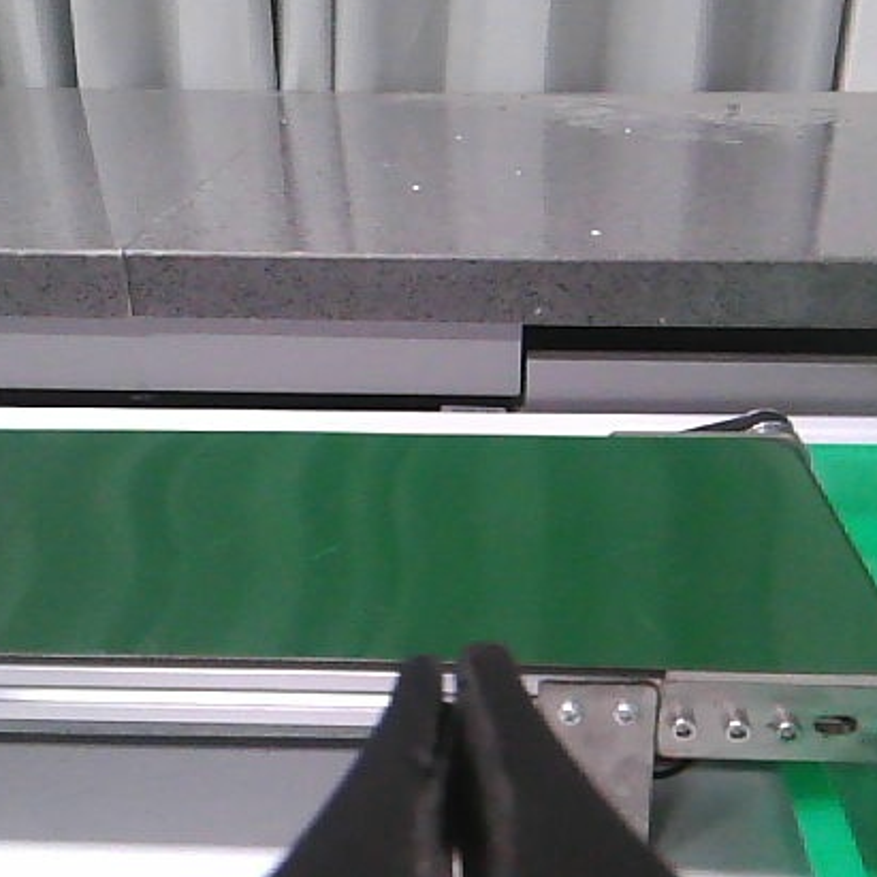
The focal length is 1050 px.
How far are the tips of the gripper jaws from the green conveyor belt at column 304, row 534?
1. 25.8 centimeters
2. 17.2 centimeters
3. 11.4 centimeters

1. 25.8 centimeters

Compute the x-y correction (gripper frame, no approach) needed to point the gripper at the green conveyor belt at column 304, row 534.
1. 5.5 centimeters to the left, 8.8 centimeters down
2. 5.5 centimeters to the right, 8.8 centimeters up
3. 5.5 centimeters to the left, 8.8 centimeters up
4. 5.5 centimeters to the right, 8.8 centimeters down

1. 5.5 centimeters to the left, 8.8 centimeters down

